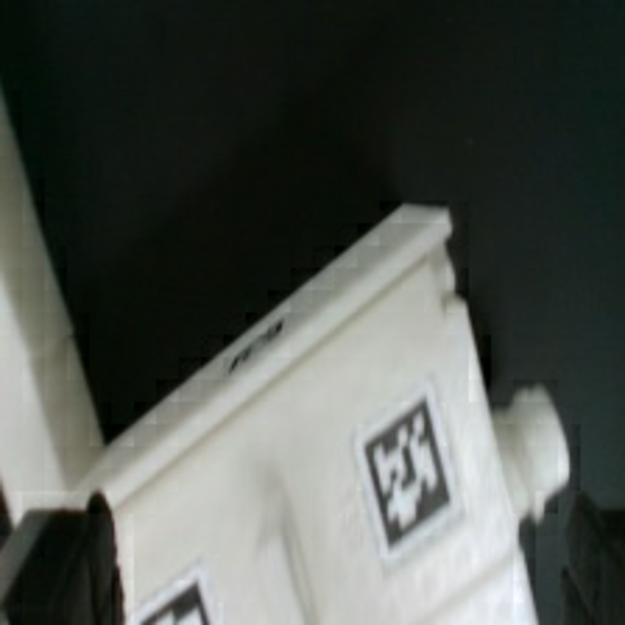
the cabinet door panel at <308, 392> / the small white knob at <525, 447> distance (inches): 3.1
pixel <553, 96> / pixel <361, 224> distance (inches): 3.3
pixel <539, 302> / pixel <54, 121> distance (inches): 7.9
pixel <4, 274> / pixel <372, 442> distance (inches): 5.1
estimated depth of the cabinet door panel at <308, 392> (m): 0.128
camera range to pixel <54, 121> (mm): 175
